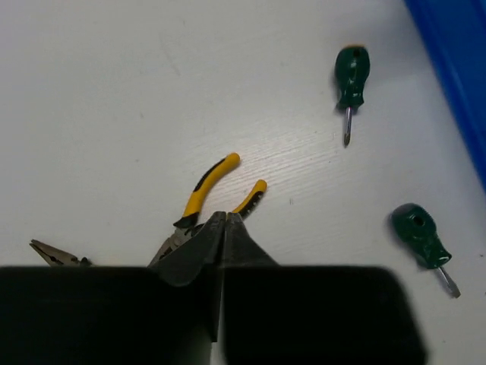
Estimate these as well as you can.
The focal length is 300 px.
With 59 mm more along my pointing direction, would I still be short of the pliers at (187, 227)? Yes
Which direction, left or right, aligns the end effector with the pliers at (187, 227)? Left
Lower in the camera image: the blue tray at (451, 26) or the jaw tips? The jaw tips
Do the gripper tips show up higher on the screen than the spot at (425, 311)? Yes
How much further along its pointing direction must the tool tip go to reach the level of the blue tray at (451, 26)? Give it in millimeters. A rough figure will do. 205 mm
